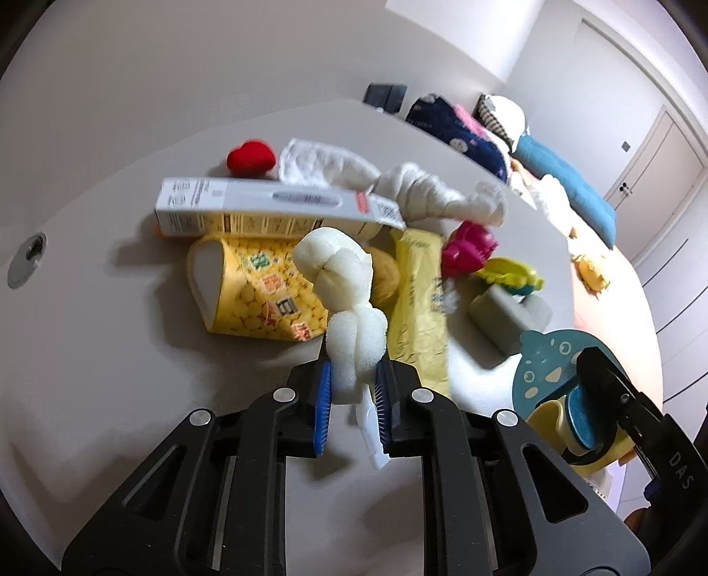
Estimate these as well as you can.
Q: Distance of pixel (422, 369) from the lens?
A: 142mm.
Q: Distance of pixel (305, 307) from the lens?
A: 148mm.
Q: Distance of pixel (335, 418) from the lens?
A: 134mm.
